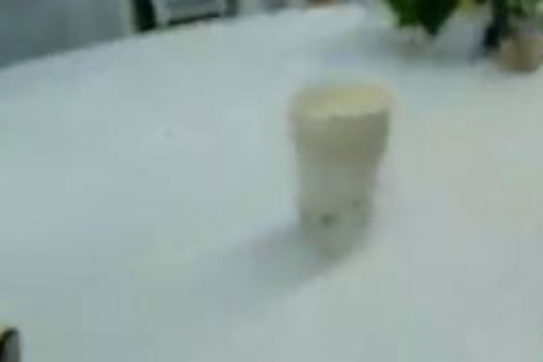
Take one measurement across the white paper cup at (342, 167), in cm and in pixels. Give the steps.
Real span ~ 5.6 cm
Edge pixels: (297, 167), (378, 167)
Span in the image = 378 - 297 = 81 px
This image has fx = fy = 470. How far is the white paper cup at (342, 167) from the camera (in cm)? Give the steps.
Depth = focal length * real span / span in the image = 470 * 5.6 / 81 = 32.5 cm
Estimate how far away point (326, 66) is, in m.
0.789
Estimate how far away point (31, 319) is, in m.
0.270
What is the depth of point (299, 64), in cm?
80.6
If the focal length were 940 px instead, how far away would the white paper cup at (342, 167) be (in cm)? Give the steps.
Depth = focal length * real span / span in the image = 940 * 5.6 / 81 = 65.0 cm
